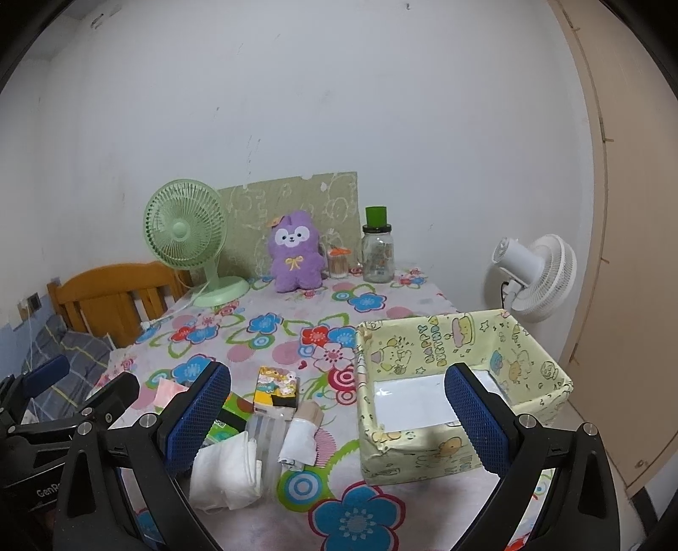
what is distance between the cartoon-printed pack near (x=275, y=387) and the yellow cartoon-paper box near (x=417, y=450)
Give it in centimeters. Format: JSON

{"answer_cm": 20.0}

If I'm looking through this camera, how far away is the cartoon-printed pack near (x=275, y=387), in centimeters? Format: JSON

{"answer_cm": 30.2}

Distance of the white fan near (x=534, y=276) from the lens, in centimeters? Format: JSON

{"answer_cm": 60.9}

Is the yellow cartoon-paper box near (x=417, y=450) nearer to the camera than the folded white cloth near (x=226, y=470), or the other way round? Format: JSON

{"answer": "yellow cartoon-paper box"}

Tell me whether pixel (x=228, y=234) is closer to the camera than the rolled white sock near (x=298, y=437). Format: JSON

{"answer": false}

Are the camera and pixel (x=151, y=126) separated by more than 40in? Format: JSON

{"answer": false}

